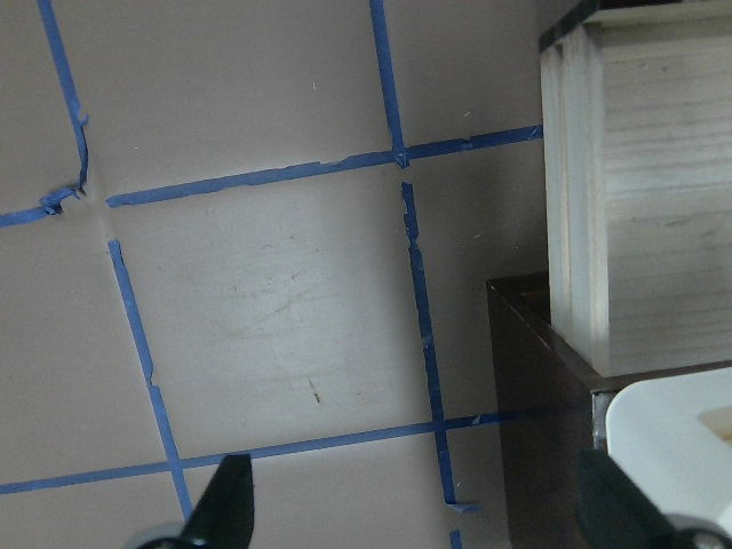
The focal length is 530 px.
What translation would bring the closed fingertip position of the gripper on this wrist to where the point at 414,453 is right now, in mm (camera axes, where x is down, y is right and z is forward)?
(102, 29, 318)

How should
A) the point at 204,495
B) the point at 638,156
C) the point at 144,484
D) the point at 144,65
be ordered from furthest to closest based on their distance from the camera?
the point at 144,484, the point at 144,65, the point at 638,156, the point at 204,495

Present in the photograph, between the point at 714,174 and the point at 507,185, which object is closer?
the point at 714,174

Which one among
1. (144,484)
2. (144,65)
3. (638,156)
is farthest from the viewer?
(144,484)

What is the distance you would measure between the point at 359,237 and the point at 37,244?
263mm

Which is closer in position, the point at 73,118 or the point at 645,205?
the point at 645,205

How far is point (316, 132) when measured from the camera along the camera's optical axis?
1.352 feet

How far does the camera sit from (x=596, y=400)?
0.789 ft

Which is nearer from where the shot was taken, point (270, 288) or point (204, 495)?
point (204, 495)

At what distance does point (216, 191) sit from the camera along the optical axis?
42.2 cm

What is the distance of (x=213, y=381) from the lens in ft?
1.51

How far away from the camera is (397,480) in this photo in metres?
0.48

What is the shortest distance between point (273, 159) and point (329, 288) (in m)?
0.11

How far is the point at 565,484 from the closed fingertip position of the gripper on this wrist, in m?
0.18

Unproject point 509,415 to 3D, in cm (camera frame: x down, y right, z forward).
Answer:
(11.1, 11.2, 42.2)

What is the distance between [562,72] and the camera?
275mm

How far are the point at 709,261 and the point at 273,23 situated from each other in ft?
1.10

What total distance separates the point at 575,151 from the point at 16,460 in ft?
1.73

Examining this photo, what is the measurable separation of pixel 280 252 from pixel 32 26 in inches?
9.73

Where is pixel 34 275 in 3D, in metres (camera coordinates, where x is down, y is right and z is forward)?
(-0.001, -0.276, 0.437)

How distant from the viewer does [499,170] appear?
420 millimetres

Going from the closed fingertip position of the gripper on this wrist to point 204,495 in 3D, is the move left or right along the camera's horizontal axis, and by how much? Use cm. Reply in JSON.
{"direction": "left", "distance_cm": 5.1}

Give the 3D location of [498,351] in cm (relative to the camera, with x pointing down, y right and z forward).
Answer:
(6.1, 10.5, 43.2)

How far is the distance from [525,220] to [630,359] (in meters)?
0.15

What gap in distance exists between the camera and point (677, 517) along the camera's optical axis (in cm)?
18.2

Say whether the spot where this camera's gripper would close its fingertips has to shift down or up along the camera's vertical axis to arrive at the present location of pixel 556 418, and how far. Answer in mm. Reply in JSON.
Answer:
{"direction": "down", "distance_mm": 23}

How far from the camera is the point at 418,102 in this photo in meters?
0.41
